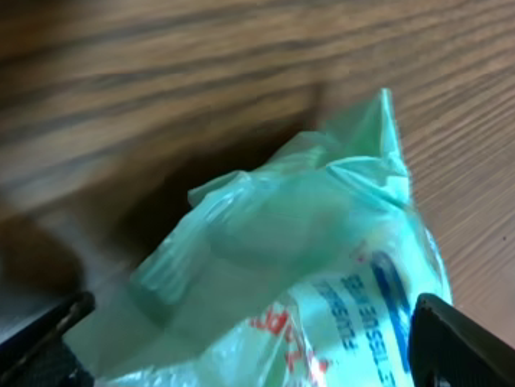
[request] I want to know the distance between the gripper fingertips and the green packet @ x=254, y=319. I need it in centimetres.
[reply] Around 1.7 centimetres
